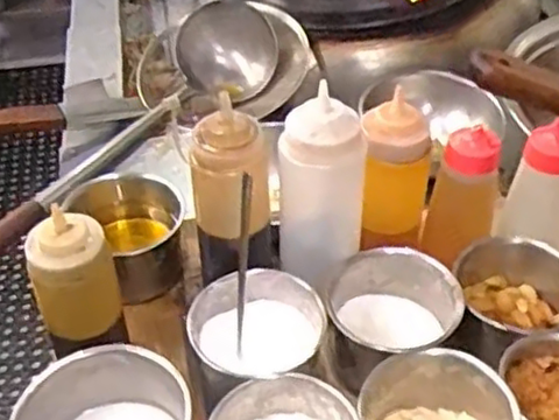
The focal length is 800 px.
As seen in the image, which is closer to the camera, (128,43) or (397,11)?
(397,11)

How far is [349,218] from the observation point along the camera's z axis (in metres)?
0.751

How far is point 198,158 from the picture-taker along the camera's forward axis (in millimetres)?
688

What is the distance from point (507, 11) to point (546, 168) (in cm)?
49.1

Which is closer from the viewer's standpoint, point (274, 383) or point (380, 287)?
point (274, 383)

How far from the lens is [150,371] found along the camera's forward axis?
0.679 m

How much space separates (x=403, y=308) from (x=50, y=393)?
339mm

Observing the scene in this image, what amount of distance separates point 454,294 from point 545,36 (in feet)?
1.413

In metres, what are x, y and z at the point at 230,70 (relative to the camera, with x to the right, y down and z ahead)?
(-0.069, -0.194, 1.112)

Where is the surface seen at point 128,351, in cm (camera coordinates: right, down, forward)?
(-12.6, 11.9, 66.7)

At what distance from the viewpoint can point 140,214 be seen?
0.863m

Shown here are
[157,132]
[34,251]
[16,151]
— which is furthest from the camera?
[16,151]

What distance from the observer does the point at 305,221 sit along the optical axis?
77.5cm

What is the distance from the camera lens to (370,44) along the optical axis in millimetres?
1098

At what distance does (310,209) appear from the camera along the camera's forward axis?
2.505ft

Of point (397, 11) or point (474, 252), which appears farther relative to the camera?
point (397, 11)

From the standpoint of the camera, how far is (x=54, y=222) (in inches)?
25.85

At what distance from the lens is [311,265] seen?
31.59 inches

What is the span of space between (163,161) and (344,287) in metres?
0.352

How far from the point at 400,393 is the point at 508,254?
187mm

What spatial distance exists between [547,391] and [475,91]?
0.413m

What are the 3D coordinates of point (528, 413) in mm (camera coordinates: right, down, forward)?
(205, 167, 655)

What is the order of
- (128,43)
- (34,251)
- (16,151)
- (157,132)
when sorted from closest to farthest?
1. (34,251)
2. (157,132)
3. (128,43)
4. (16,151)
